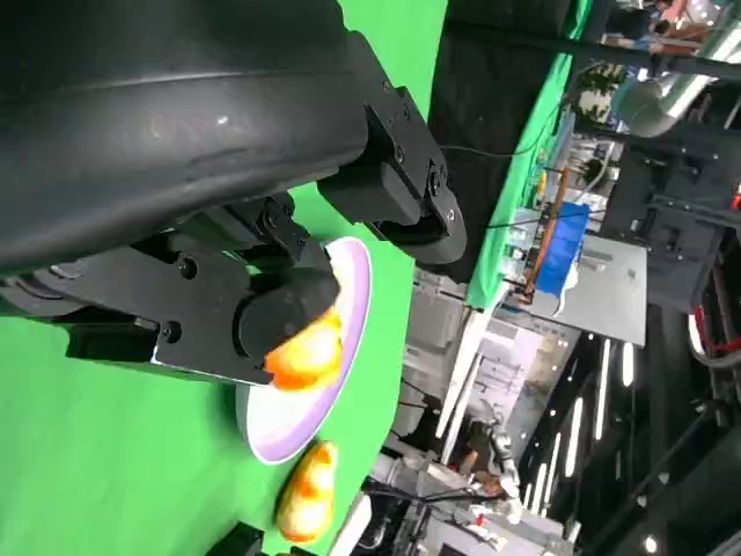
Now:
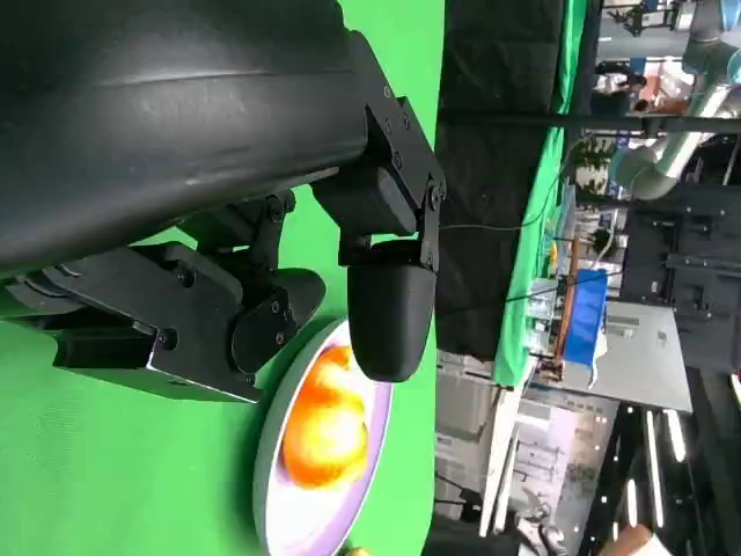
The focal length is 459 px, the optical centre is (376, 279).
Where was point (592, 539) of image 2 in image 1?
[536, 445]
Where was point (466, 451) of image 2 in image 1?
[432, 362]
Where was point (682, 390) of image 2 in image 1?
[639, 325]
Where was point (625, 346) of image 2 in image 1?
[595, 280]
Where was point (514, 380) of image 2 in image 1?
[485, 303]
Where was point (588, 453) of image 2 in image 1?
[546, 372]
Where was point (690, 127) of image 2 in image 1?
[698, 70]
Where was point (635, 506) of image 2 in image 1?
[579, 421]
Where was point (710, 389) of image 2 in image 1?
[667, 326]
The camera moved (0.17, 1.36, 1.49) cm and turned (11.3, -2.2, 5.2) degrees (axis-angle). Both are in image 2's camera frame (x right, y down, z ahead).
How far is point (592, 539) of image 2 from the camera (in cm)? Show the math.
In image 1: (536, 445)
Lens distortion: small
Corrected for the turn = (536, 445) rotated by (-11.3, 2.2, -5.2) degrees = (593, 542)
Parallax in y = 542 − 539 = 3 px, too small to triangulate
Depth ≈ 576.4 cm
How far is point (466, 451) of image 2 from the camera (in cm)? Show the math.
In image 1: (432, 362)
Lens distortion: small
Corrected for the turn = (432, 362) rotated by (-11.3, 2.2, -5.2) degrees = (466, 454)
Parallax in y = 454 − 451 = 3 px, too small to triangulate
Depth ≈ 146.4 cm
